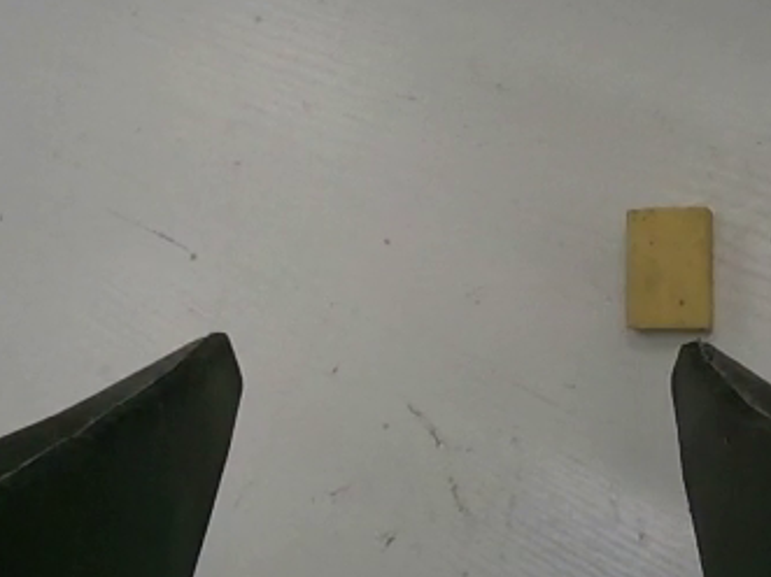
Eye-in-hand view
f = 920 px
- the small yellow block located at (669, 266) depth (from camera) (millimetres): 242
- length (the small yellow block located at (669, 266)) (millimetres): 32
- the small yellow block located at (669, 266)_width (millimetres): 22
